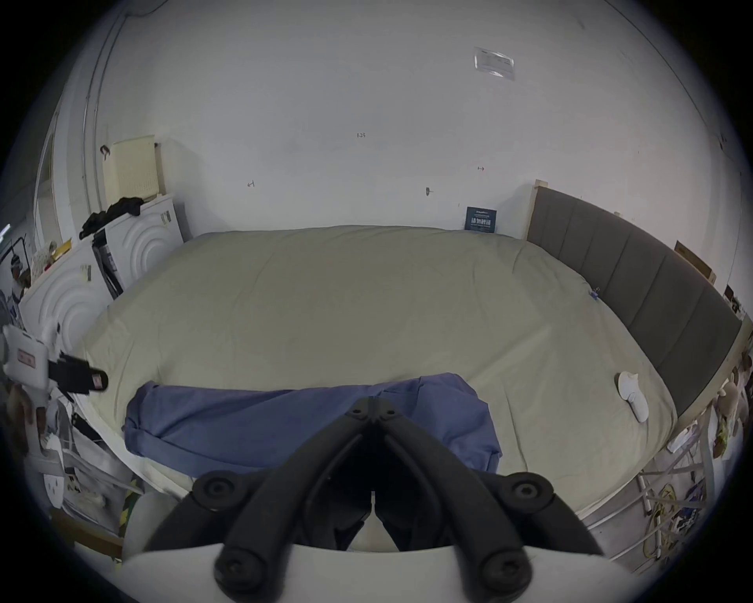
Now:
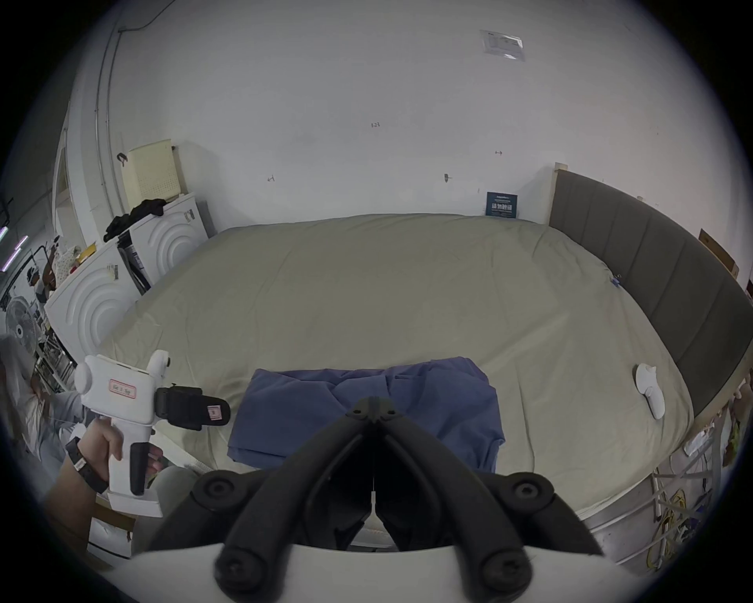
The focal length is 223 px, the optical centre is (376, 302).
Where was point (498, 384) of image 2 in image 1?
[487, 398]
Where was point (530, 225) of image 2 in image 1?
[509, 240]
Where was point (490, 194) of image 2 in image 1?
[469, 209]
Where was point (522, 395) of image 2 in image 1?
[510, 408]
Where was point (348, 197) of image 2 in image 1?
[329, 207]
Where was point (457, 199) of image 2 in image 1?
[437, 213]
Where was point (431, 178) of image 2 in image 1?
[413, 192]
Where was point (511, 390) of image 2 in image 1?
[499, 403]
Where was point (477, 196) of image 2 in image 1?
[457, 210]
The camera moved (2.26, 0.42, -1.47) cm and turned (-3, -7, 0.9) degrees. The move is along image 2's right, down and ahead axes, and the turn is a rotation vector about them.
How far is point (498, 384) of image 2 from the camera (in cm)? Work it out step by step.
In image 1: (487, 398)
Lens distortion: too large to triangulate
Depth ~ 31.8 cm
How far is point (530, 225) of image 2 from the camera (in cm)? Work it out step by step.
In image 1: (509, 240)
Lens distortion: too large to triangulate
Depth ~ 86.9 cm
